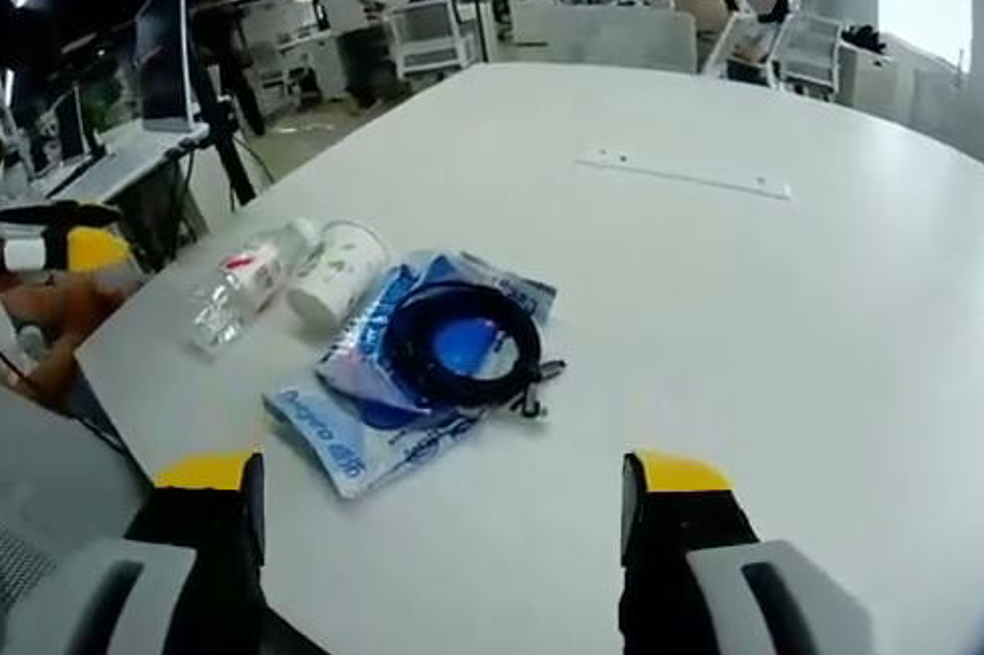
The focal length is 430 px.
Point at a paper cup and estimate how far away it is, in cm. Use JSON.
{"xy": [351, 260], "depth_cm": 35.5}
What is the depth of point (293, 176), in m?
0.683
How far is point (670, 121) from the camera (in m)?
0.607
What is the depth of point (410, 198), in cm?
53.0
